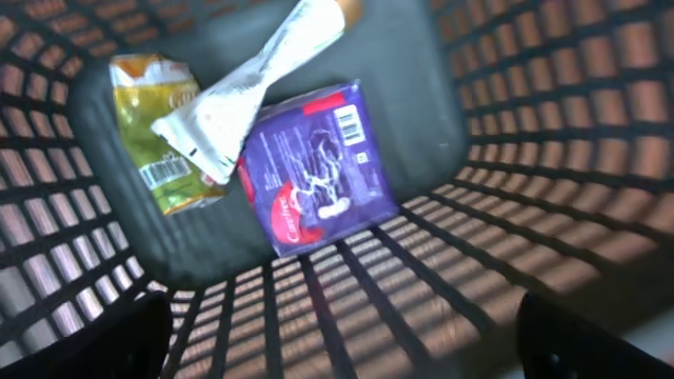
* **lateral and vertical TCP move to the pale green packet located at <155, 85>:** left: 14.0 centimeters / up: 3.0 centimeters
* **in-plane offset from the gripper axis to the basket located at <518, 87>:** right: 15.1 centimeters / up: 2.4 centimeters
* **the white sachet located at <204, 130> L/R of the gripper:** left
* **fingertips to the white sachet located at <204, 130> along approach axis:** 20.3 centimeters
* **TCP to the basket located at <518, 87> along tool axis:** 22.3 centimeters
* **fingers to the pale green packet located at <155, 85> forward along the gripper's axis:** 19.8 centimeters
